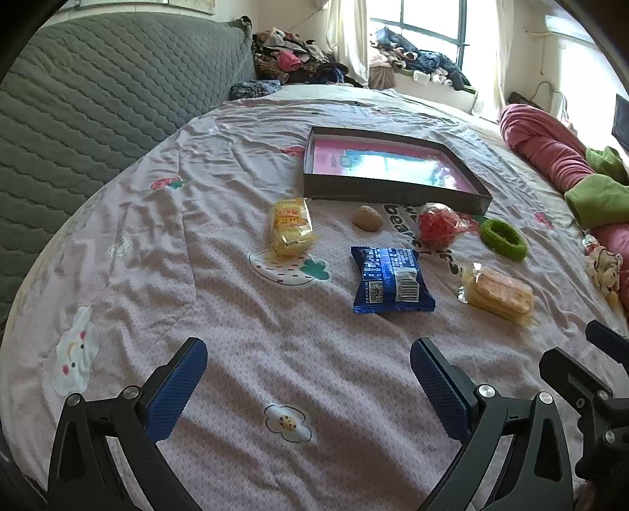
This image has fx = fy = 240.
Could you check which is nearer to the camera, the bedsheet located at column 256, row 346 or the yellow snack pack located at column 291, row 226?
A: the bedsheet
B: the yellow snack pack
A: the bedsheet

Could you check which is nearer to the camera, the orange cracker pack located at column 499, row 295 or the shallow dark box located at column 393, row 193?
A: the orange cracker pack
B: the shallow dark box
A: the orange cracker pack

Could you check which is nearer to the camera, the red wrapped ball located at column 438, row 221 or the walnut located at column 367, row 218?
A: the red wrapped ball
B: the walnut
A: the red wrapped ball

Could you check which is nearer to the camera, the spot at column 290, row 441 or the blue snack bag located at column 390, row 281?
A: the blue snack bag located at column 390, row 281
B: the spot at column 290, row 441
B: the spot at column 290, row 441

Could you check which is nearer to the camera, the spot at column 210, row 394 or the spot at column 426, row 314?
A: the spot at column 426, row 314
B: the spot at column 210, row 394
B: the spot at column 210, row 394

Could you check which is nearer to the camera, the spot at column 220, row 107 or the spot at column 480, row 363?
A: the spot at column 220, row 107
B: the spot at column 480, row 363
B: the spot at column 480, row 363

